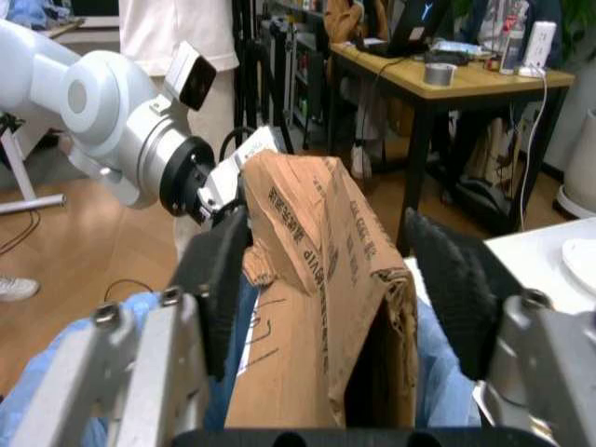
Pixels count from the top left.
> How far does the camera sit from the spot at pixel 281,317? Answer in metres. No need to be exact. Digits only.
0.20
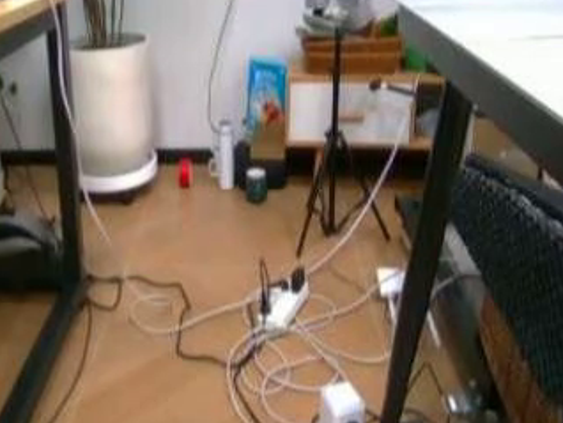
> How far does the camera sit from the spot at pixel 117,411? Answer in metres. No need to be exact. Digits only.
1.38
